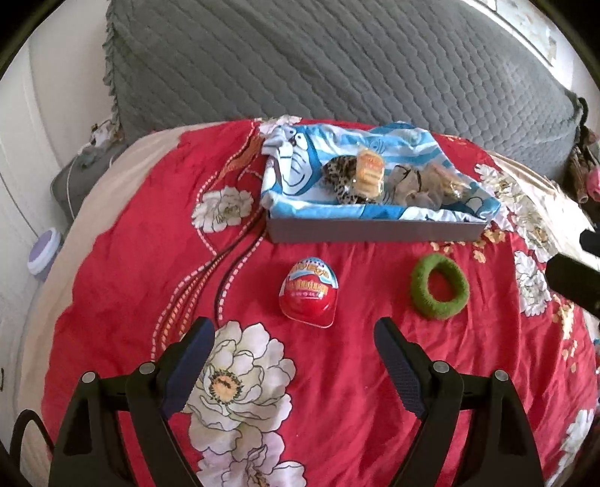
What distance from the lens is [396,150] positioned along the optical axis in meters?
0.367

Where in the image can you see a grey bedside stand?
[75,180]

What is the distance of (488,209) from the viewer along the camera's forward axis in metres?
0.225

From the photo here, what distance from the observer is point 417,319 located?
0.664ft

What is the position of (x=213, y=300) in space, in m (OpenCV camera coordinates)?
(-0.082, 0.043, 0.218)

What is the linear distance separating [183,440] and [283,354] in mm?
126

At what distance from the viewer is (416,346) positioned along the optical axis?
0.083 m

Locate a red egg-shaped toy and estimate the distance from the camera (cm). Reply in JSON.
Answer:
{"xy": [309, 292], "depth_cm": 19.2}

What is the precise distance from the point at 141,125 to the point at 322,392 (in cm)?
78.2

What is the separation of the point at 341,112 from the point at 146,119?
0.569 m

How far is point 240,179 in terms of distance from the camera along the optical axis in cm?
33.9

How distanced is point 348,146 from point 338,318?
31.3cm

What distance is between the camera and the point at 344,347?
0.639 ft

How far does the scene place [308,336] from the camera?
203 mm

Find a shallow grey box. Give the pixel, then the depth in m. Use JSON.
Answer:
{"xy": [375, 230], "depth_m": 0.253}

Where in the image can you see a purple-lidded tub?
(45, 255)

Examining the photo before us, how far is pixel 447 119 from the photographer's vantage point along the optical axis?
51.6cm

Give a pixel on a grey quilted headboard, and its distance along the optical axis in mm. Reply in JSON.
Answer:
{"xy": [319, 60], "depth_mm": 430}

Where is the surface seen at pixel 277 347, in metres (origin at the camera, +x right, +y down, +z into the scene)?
(-0.017, 0.082, 0.199)

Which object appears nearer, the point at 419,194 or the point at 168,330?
the point at 168,330

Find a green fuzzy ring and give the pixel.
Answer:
(440, 286)

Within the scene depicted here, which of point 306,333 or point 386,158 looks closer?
point 306,333

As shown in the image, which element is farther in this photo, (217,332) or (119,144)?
(119,144)
